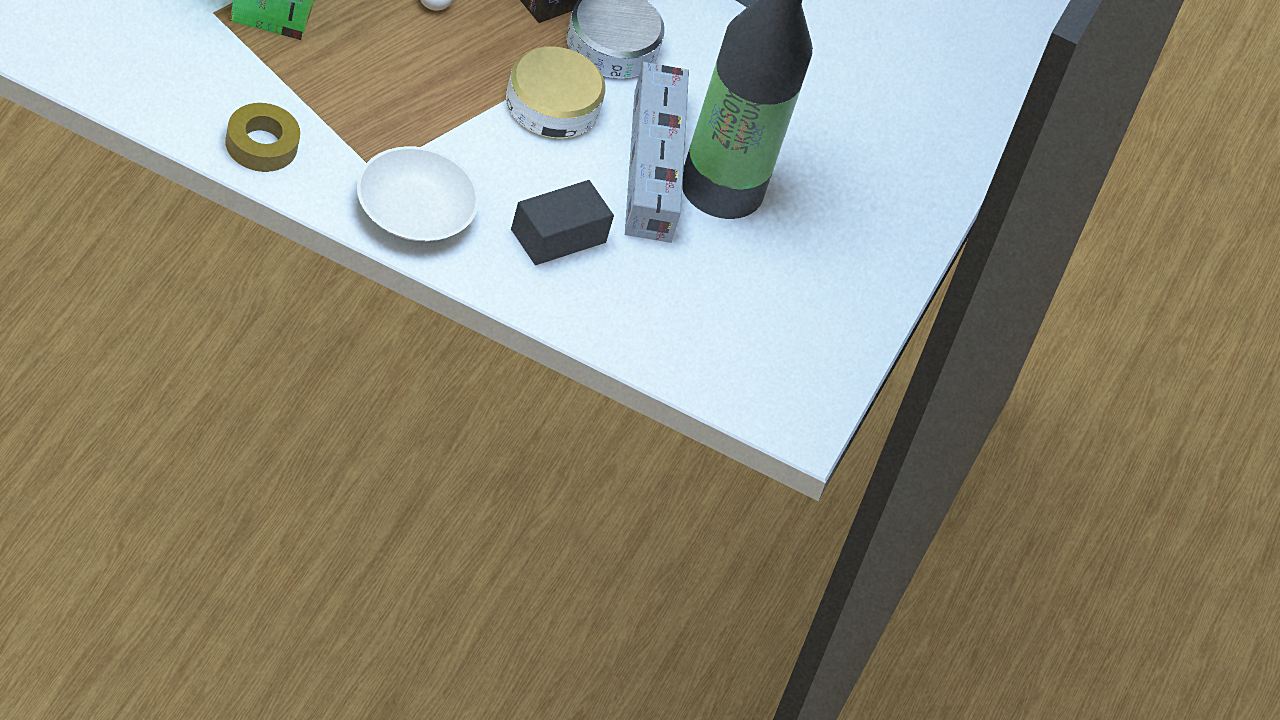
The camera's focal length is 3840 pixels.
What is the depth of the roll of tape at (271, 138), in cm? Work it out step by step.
Physical span ≈ 6.1 cm
Opposite edges: (227, 131), (298, 143)
Span in pixels = √((298 − 227)² + (143 − 131)²) = 72 px
Depth = focal length × physical span / span in pixels = 3840 × 6.1 / 72 = 325.3 cm
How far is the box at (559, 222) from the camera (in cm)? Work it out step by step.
Physical span ≈ 8.2 cm
Opposite edges: (516, 236), (608, 207)
Span in pixels = √((608 − 516)² + (236 − 207)²) = 96 px
Depth = focal length × physical span / span in pixels = 3840 × 8.2 / 96 = 328.0 cm
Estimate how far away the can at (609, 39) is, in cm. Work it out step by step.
Physical span ≈ 8.6 cm
Opposite edges: (566, 39), (662, 39)
Span in pixels = 662 − 566 = 96 px
Depth = focal length × physical span / span in pixels = 3840 × 8.6 / 96 = 344.0 cm
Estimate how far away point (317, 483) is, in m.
4.239
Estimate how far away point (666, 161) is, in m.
3.334
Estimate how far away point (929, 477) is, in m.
3.636
